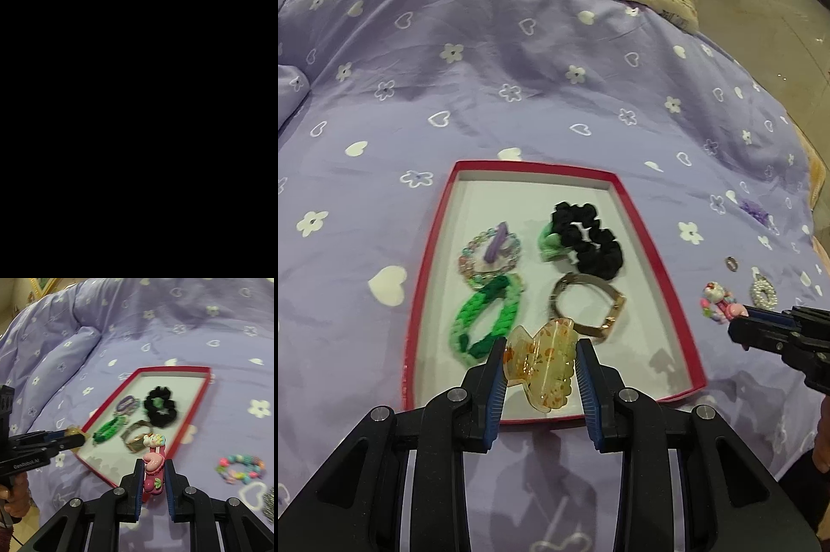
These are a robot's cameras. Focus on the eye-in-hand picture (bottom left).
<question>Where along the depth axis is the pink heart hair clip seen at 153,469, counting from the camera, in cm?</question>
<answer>10.8</answer>
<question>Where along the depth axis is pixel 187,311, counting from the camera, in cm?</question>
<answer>38.2</answer>
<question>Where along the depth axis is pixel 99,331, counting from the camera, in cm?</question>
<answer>69.9</answer>
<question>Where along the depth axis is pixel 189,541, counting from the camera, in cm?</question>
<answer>9.8</answer>
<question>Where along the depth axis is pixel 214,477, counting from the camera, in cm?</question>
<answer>15.1</answer>
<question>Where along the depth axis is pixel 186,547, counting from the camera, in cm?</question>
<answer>9.4</answer>
